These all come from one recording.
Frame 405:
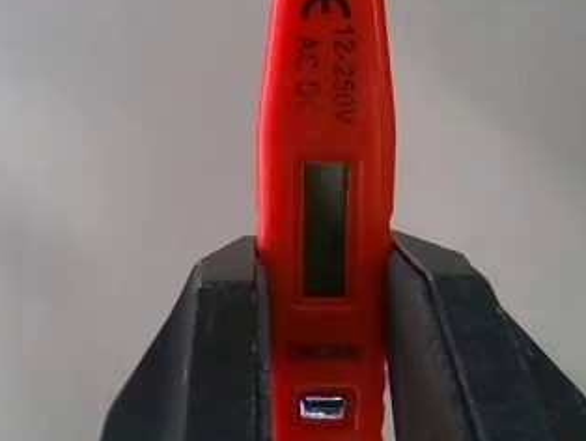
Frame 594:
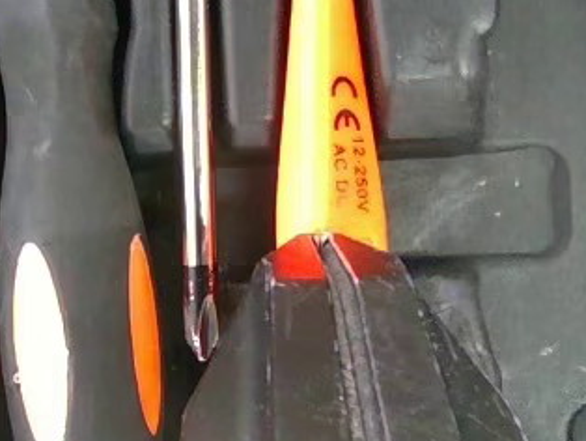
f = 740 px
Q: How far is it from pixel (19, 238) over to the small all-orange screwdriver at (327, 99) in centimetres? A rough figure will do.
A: 5 cm
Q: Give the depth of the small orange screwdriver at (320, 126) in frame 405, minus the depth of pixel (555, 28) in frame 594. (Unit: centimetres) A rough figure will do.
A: -4 cm
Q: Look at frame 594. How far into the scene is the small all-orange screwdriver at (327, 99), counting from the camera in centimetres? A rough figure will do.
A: 11 cm
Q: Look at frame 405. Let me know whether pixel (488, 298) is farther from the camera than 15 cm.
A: no
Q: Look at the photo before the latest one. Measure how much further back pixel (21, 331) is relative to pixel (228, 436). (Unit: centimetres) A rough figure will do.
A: 8 cm
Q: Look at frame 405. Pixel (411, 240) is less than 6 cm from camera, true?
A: no
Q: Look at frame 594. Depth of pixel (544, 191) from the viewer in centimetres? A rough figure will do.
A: 13 cm
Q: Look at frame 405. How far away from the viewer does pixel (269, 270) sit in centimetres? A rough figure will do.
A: 9 cm
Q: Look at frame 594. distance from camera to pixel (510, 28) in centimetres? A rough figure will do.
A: 13 cm
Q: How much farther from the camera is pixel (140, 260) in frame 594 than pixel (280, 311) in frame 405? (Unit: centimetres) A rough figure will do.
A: 2 cm
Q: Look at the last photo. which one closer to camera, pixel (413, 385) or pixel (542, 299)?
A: pixel (413, 385)
